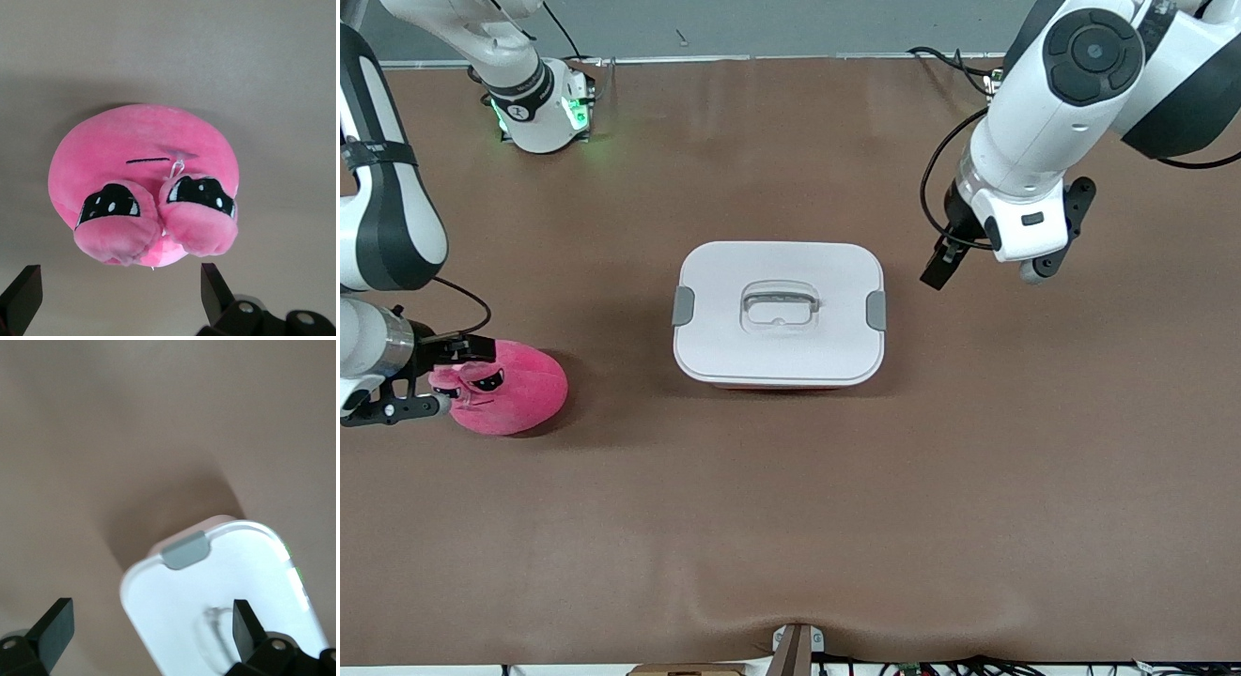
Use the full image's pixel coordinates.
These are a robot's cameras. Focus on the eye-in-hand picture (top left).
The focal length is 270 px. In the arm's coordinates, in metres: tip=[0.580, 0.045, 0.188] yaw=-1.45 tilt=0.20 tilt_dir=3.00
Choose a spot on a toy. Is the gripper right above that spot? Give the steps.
Toy: at (145, 182)
Spot straight below the gripper: (122, 266)
Offset right in the picture ≈ 0.014 m
Offset up in the picture ≈ 0.038 m
Picture right, in the arm's axes = (cos(yaw), sin(yaw)) = (cos(-1.45), sin(-1.45)) = (0.121, -0.993)
Picture up, in the arm's axes = (-sin(yaw), cos(yaw)) = (0.993, 0.121)
Move = offset right * picture right + offset up * picture up = 0.014 * (0.121, -0.993) + 0.038 * (0.993, 0.121) = (0.039, -0.009) m
Target = tip + move = (0.580, 0.045) + (0.039, -0.009) = (0.619, 0.036) m
Length of the move = sqrt(0.039^2 + (-0.009)^2) = 0.040 m
Lined up (within 0.02 m)? 0.040 >= 0.02, so no
